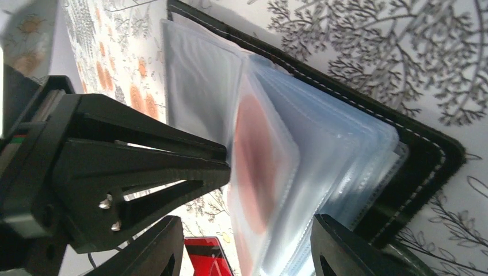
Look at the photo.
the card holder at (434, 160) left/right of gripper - right
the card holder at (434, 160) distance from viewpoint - 6.9 cm
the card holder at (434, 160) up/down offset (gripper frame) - 3.7 cm up
